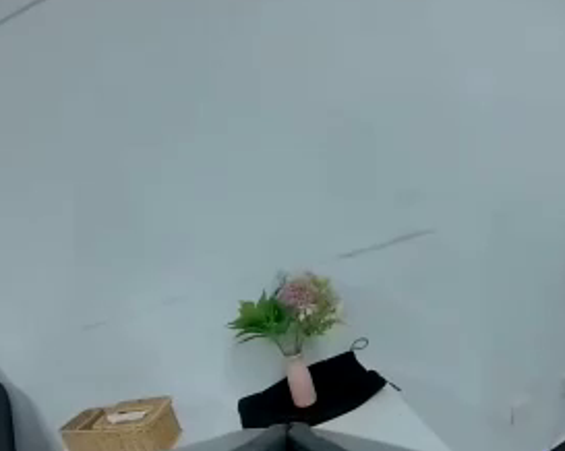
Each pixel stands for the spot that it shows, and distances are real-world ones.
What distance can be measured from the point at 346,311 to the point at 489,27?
1063mm

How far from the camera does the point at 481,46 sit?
0.870 meters

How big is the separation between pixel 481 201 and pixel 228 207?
0.714m

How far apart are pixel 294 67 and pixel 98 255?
716mm

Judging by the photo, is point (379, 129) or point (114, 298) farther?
point (379, 129)

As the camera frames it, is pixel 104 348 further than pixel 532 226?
No

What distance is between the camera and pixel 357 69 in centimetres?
83.0

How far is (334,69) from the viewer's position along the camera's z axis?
0.825 m

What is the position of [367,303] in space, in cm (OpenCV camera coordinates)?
(22.3, 20.1, 78.2)

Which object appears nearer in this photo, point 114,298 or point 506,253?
point 114,298

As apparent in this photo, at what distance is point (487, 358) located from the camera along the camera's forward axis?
0.790 meters

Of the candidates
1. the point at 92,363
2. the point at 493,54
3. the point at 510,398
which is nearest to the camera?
the point at 92,363

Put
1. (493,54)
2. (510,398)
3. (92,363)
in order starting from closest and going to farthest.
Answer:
(92,363)
(510,398)
(493,54)

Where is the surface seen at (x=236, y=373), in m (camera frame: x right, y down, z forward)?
(-0.121, 0.380, 0.747)

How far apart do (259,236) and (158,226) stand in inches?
10.15

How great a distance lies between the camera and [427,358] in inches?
30.59

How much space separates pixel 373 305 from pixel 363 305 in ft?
0.095

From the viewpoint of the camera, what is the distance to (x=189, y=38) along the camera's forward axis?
0.807 meters

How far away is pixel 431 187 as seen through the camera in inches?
32.19

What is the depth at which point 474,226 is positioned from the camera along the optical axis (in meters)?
0.818

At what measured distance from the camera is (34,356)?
71.0cm

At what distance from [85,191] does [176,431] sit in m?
0.649

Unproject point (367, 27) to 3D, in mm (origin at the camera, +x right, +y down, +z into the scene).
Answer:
(241, -586, 843)
